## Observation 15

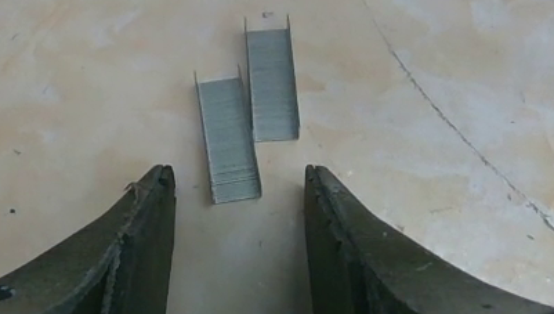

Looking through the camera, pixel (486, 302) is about 7.3 cm away.
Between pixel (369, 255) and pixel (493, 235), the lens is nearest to pixel (369, 255).
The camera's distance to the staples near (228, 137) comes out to 16.0 cm.
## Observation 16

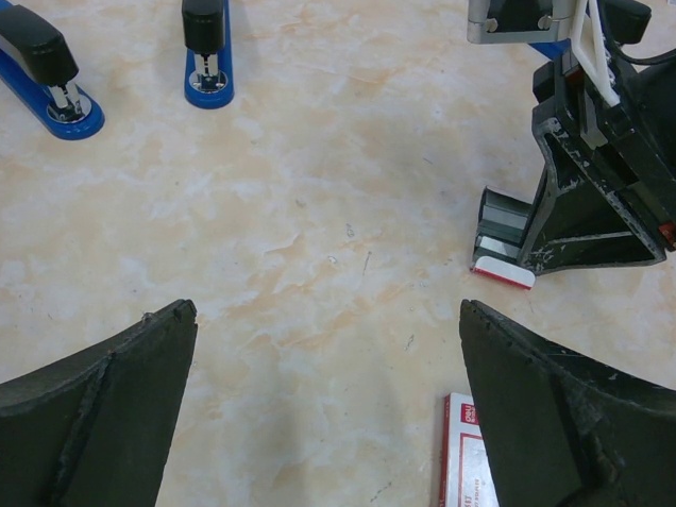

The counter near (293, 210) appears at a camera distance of 30.5 cm.
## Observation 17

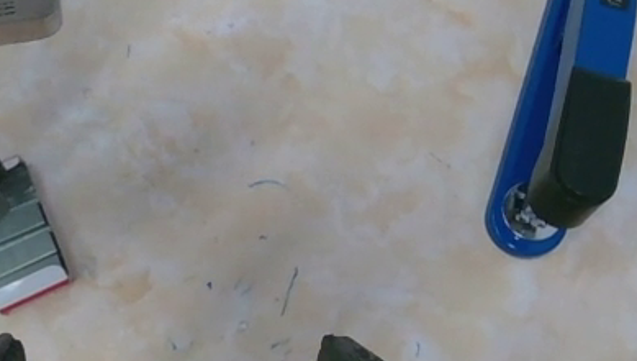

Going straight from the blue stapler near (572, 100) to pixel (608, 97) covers 1.6 cm.
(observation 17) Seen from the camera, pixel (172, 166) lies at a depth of 35.9 cm.
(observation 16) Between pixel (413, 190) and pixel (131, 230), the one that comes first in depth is pixel (131, 230).
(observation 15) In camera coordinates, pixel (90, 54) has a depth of 17.1 cm.
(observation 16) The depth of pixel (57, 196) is 28.4 cm.
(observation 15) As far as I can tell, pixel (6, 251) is 14.8 cm from the camera.
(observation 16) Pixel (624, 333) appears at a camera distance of 29.4 cm.
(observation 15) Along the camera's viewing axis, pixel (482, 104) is 16.7 cm out.
